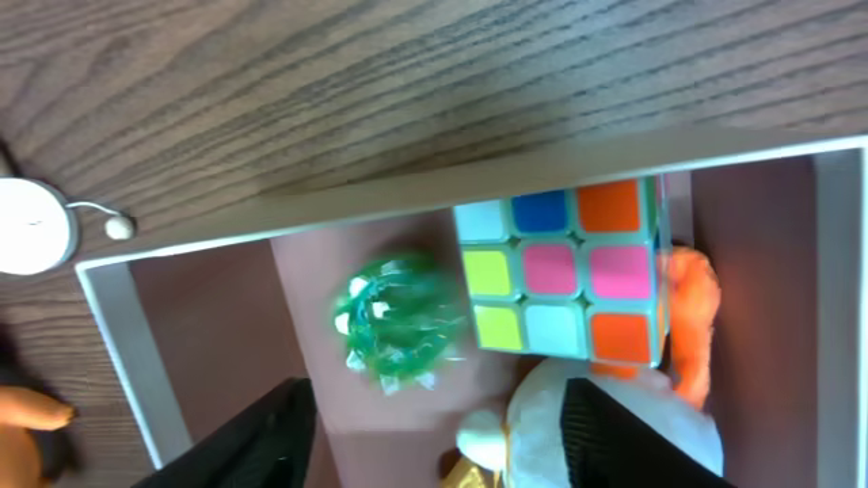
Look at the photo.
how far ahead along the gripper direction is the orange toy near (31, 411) Something like 122 millimeters.
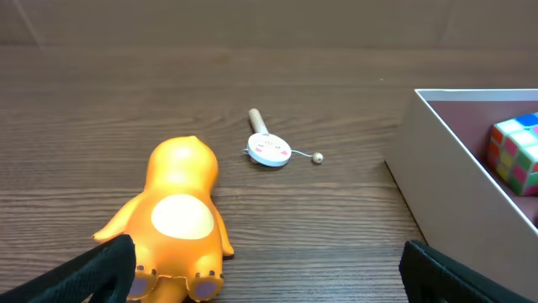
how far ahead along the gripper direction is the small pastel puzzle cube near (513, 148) Something like 168 millimeters.
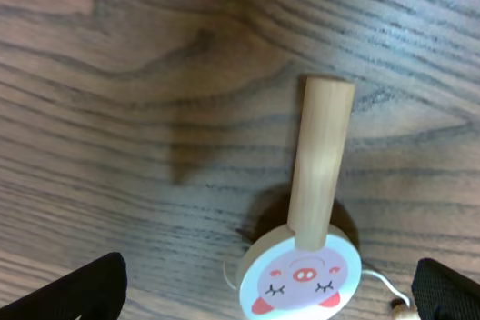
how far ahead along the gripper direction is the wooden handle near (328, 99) Something like 22 millimeters.
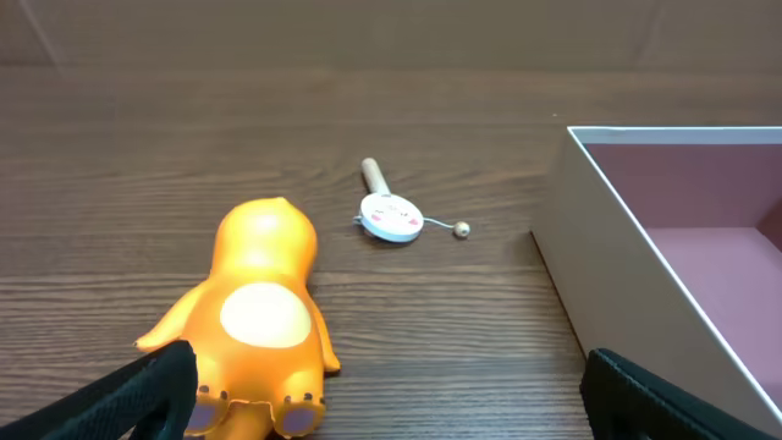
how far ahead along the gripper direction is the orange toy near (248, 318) Something like 60 millimeters.
